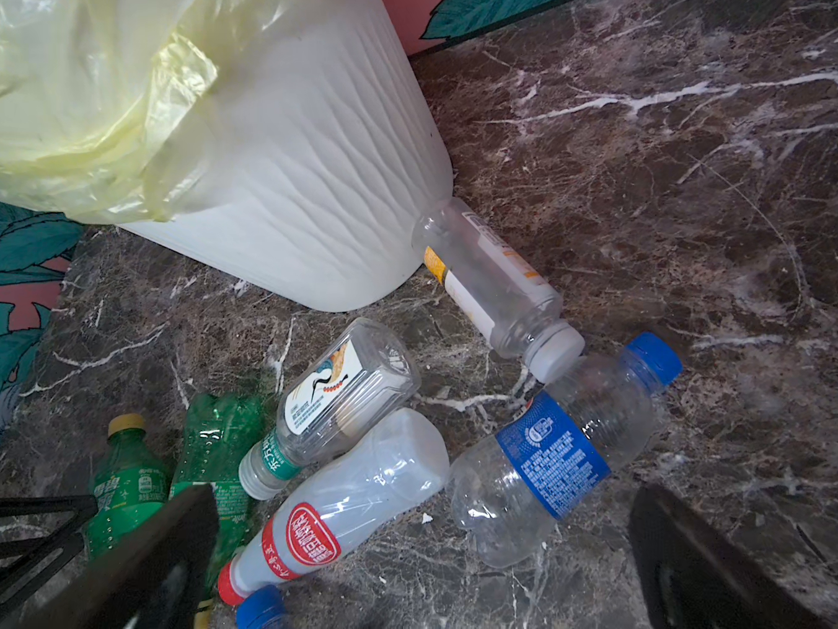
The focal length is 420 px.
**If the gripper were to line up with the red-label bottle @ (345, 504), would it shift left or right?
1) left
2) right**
1)

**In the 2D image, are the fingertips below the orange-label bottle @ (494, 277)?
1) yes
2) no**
1)

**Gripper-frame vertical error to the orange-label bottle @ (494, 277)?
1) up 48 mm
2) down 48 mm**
2)

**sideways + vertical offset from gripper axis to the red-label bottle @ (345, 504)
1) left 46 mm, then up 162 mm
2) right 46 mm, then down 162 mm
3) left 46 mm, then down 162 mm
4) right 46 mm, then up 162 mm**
3)

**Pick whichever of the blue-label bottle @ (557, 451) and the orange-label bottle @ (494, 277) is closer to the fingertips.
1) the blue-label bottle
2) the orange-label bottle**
1)

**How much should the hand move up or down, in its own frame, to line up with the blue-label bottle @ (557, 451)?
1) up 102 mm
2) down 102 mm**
2)

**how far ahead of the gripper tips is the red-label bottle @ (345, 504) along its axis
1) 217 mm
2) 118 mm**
2)

